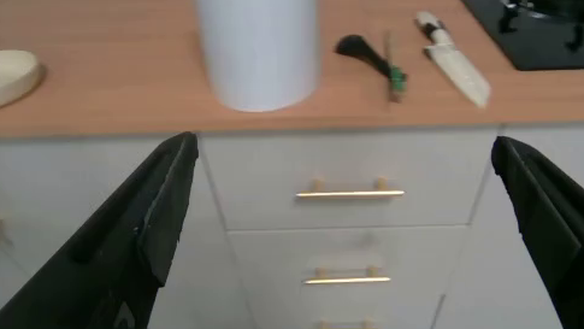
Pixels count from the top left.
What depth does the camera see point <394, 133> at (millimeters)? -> 477 millimetres
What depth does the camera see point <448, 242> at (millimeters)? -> 644 millimetres
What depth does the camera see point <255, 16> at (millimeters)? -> 388 millimetres
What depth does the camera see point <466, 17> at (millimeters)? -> 631 millimetres
